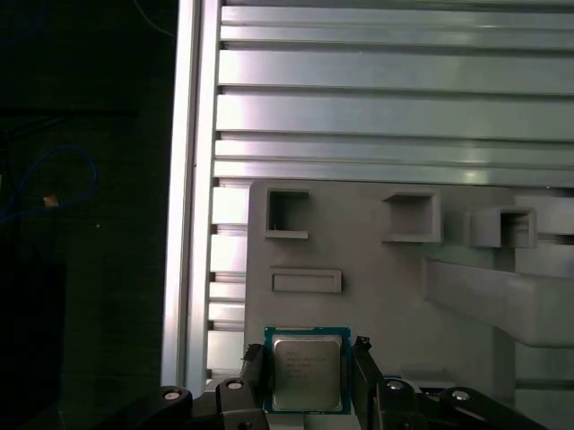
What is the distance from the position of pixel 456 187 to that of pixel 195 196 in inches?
8.61

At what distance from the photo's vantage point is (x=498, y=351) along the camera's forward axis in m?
0.284

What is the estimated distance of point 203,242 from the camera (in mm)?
299

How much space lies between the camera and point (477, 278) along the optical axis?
0.205 metres

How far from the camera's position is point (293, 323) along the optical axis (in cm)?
28.6

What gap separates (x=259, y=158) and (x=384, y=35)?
152 millimetres

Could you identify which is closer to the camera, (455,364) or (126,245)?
(455,364)

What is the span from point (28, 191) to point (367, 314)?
129.9 cm

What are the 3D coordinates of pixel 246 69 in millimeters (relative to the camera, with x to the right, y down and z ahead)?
(-34, -130, 306)

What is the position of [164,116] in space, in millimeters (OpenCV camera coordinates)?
(-402, -342, 1175)

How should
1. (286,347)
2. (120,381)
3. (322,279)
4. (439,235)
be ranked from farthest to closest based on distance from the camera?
(120,381)
(322,279)
(439,235)
(286,347)

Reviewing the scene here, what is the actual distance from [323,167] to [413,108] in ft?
0.300

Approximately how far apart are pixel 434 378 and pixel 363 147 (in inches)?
7.55

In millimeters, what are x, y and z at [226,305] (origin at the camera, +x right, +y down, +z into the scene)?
(-49, 71, 296)

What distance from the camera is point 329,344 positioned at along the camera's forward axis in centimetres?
15.1

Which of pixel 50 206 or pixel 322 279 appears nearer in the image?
pixel 322 279

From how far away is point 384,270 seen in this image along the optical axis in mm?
287

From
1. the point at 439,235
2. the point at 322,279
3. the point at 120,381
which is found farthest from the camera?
the point at 120,381

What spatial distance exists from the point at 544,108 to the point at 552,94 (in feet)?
0.046

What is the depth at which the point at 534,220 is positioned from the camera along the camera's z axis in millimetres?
251

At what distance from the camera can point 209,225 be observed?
300mm

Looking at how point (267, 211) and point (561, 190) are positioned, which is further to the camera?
point (561, 190)

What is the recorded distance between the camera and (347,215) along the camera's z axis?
29.0cm
